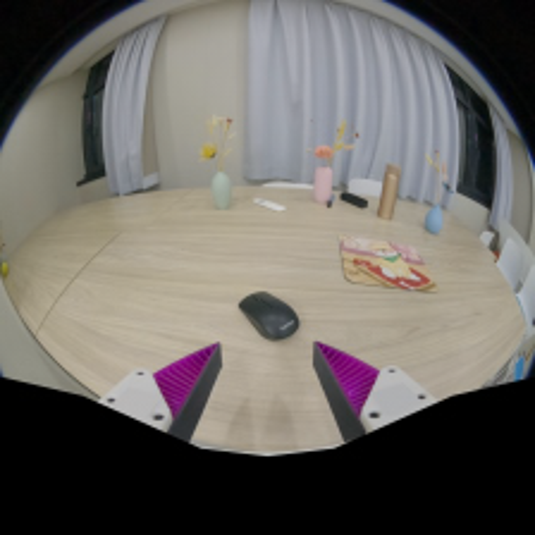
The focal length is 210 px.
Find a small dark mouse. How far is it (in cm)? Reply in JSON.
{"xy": [271, 316], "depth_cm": 30.2}
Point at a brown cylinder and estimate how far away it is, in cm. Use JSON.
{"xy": [390, 182], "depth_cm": 61.1}
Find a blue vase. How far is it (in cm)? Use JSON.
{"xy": [433, 220], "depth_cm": 59.6}
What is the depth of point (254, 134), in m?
1.10
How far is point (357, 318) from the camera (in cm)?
33.3
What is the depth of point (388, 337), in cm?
29.4
